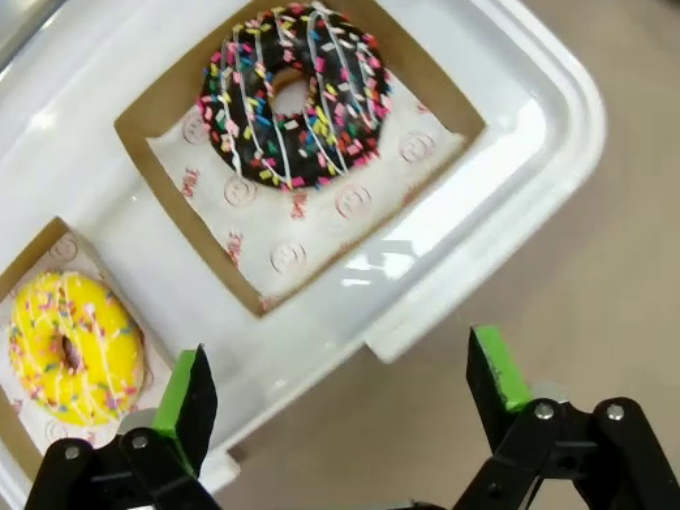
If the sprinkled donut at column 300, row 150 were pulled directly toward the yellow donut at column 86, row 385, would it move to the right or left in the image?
left
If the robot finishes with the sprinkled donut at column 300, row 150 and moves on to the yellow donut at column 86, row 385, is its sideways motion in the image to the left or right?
left
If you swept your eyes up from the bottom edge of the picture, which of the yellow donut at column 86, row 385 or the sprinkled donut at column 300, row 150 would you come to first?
the yellow donut
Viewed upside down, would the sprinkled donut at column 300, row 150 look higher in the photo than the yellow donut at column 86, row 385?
no
